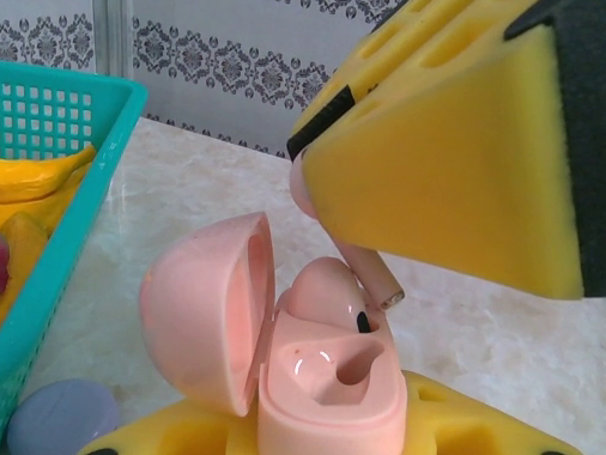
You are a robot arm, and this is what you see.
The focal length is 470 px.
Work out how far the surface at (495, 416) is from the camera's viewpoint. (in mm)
About 67 mm.
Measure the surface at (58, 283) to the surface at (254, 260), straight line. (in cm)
That's roughly 14.9 cm.
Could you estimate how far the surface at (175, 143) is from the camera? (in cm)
Roughly 58.3 cm from the viewpoint.
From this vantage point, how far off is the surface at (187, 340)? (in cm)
Roughly 5.8 cm.
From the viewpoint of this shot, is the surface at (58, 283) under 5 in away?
no
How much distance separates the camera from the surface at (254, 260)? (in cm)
Roughly 8.1 cm from the viewpoint.
